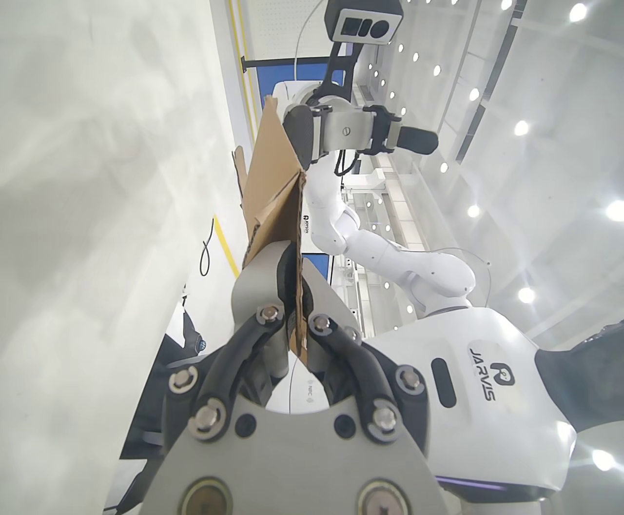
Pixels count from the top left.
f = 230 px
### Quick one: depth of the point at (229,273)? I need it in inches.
The depth is 86.9 inches.

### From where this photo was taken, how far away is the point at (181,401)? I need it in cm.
6.5 centimetres or so.

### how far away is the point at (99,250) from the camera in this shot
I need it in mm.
211 millimetres, roughly.

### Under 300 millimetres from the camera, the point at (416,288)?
No

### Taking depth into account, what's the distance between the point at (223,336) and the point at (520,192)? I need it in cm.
Approximately 492.6 centimetres.

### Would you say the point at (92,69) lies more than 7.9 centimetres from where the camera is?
Yes

